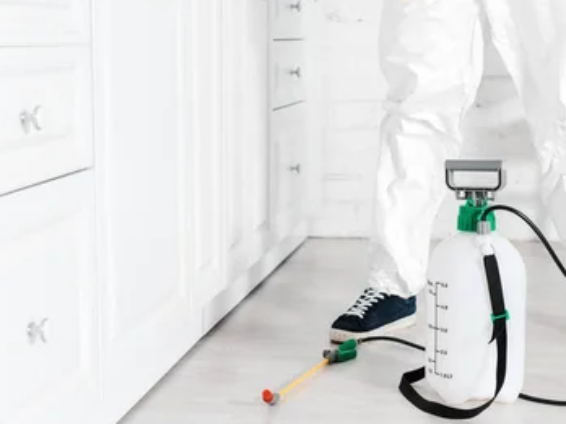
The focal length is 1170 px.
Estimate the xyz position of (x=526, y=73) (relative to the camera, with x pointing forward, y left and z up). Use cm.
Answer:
(214, -45, 25)

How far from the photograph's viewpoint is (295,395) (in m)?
1.87

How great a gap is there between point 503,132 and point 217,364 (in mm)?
1518

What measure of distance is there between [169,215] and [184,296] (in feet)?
0.56

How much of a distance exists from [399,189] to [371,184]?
1.19 meters

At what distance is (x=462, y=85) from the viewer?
2.13 m

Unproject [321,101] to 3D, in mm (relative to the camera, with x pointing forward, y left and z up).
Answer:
(3330, -109, 315)

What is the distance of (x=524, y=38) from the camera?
2.10 metres

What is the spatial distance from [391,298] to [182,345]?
43cm

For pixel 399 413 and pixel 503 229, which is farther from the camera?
pixel 503 229

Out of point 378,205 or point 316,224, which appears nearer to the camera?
point 378,205

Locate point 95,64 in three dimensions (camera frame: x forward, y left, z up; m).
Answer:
(1.53, 0.24, 0.19)

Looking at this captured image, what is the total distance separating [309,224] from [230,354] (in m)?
1.31

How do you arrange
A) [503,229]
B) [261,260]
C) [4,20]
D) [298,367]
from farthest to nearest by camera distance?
[503,229]
[261,260]
[298,367]
[4,20]

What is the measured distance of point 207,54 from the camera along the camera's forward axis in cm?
208

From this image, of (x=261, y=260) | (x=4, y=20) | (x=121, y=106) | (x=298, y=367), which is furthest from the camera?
(x=261, y=260)

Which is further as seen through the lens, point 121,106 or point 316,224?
point 316,224

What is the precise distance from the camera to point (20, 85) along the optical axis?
129 cm

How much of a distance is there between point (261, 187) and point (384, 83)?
2.83 ft

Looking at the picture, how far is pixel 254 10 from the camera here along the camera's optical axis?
2464mm

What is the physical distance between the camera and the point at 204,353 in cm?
213

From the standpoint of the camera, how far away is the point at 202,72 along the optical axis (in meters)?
2.05

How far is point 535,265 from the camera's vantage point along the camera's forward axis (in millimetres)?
2952
